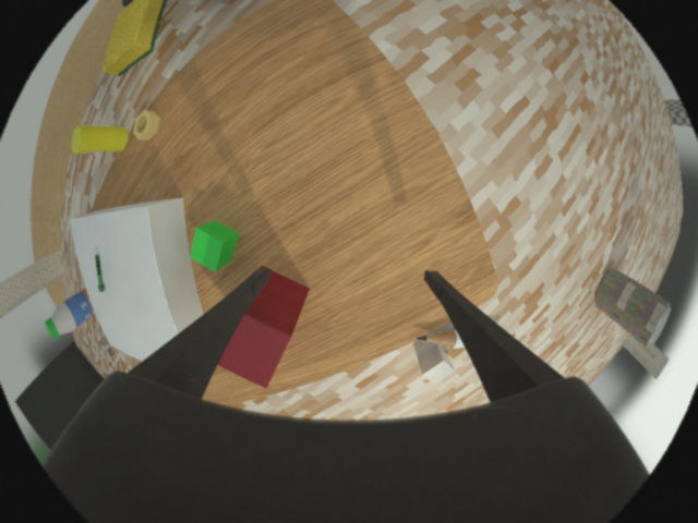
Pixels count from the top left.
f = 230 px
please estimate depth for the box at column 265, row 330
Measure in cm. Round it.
13 centimetres

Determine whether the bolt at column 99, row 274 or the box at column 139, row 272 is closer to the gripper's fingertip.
the box

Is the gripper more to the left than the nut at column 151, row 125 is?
no

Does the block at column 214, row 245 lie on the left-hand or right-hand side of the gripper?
left

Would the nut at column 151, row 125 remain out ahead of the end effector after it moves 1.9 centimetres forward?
yes

